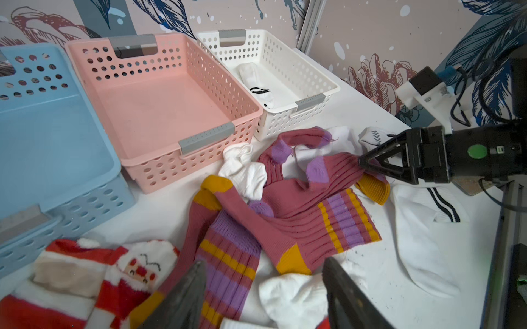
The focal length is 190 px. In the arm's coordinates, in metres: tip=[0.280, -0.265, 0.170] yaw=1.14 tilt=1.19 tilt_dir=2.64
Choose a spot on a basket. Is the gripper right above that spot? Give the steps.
Basket: at (174, 108)
Going straight down, the gripper lands at: (236, 301)
Gap right in the image ≈ -0.156 m
Gap up in the image ≈ 0.300 m
Image right, in the arm's axes = (cos(yaw), sin(yaw)) = (cos(1.14), sin(1.14)) = (0.418, 0.909)
Image up, in the arm's axes = (-sin(yaw), cos(yaw)) = (-0.909, 0.418)
Move = gap right * image right + gap up * image up = -0.156 * (0.418, 0.909) + 0.300 * (-0.909, 0.418) = (-0.338, -0.016) m
New position = tip + move = (0.280, -0.265) + (-0.338, -0.016) = (-0.058, -0.281) m
Length of the move = sqrt((-0.338)^2 + (-0.016)^2) = 0.338 m
Lined up (within 0.02 m)? 0.338 >= 0.02, so no
